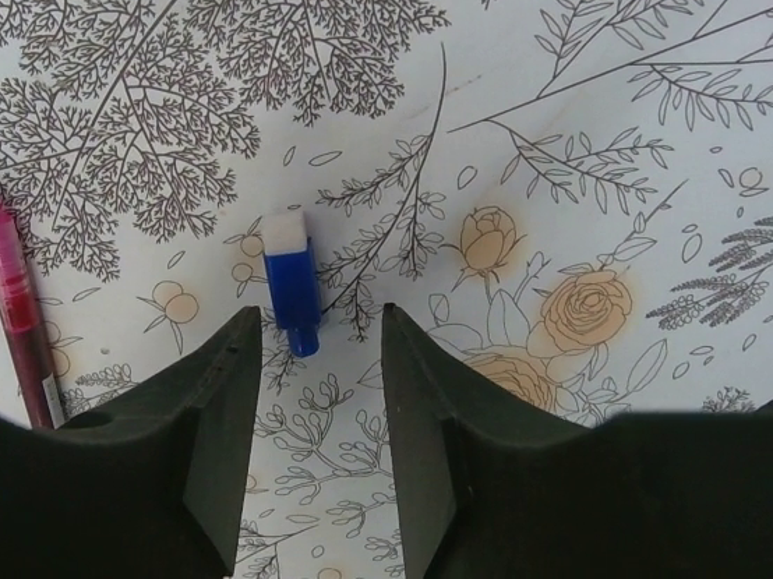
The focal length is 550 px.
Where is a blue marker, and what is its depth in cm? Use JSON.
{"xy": [293, 289], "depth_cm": 15.1}
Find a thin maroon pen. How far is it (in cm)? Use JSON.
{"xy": [2, 250], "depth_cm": 15.1}
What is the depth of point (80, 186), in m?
0.152
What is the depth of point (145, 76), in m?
0.141
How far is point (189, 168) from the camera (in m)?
0.150
